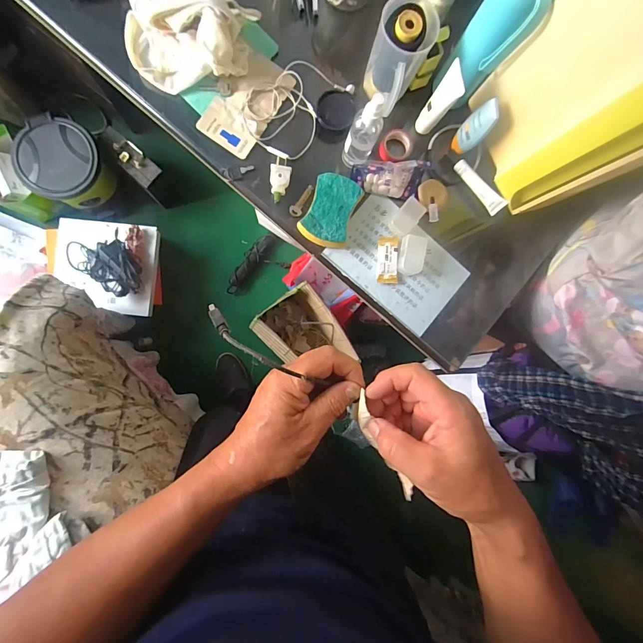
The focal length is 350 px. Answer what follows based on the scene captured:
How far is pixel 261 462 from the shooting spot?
0.273 m

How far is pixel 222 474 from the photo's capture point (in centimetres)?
27.4

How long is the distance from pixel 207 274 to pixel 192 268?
0.059m

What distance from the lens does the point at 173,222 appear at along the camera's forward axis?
4.219 ft

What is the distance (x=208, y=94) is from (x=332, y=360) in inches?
19.26

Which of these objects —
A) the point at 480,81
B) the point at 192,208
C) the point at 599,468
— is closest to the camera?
the point at 480,81

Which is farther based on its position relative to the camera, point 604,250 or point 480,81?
point 480,81

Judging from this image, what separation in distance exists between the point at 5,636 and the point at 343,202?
1.777ft

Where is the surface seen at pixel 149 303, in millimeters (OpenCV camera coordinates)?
(-562, -58, 1160)

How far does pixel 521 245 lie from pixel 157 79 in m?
0.718

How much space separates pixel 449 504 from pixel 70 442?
67.0cm

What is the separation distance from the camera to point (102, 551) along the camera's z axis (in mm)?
255

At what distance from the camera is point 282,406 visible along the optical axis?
0.904ft

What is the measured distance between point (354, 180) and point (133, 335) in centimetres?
100.4

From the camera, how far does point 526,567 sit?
0.853 ft

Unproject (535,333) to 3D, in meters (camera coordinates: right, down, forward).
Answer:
(0.406, 0.022, 0.674)

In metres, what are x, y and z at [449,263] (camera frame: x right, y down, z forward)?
(0.213, -0.097, 0.594)

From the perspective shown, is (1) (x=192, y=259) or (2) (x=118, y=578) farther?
(1) (x=192, y=259)

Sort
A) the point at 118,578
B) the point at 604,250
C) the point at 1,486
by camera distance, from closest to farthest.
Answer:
the point at 118,578 < the point at 604,250 < the point at 1,486

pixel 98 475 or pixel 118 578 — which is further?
pixel 98 475

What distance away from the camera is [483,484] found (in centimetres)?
25.6

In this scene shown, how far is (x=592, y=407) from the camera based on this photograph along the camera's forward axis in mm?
502

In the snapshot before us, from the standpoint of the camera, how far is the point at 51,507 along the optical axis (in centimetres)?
59.0
